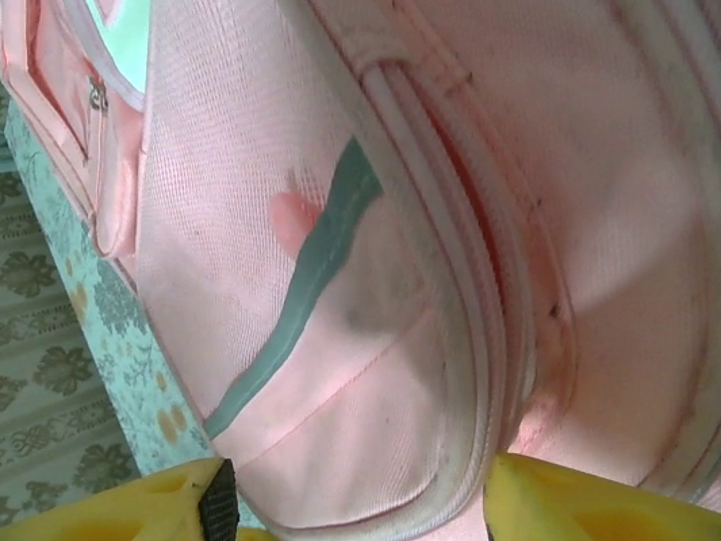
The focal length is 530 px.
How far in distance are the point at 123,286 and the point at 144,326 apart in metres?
0.05

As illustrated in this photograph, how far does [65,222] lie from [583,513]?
0.64 metres

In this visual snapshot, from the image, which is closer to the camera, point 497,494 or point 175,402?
point 497,494

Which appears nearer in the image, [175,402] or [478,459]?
[478,459]

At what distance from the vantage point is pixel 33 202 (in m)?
0.65

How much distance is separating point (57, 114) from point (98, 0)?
0.14 meters

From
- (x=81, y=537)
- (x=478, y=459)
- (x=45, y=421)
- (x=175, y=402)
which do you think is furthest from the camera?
(x=45, y=421)

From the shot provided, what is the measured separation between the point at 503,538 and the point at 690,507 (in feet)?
0.09

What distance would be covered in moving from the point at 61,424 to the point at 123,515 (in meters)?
0.71

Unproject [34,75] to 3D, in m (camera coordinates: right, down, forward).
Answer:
(-0.183, -0.110, 0.291)

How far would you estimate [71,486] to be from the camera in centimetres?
64.8

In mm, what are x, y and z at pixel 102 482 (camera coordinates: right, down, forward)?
(-336, 275, 670)

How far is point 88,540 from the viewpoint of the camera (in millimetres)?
70

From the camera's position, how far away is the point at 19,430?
638 mm

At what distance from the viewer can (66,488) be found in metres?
0.65

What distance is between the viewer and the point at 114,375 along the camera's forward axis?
603mm

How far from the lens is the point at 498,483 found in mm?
84

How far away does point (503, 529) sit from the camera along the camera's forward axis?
3.22 inches

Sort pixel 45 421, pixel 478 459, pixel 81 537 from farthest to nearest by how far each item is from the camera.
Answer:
pixel 45 421 > pixel 478 459 > pixel 81 537

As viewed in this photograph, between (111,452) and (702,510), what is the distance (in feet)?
2.48

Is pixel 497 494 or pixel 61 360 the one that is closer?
pixel 497 494

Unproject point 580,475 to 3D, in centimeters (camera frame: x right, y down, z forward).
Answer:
(3.3, 3.1, 7.9)

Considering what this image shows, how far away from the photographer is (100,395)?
2.318 feet
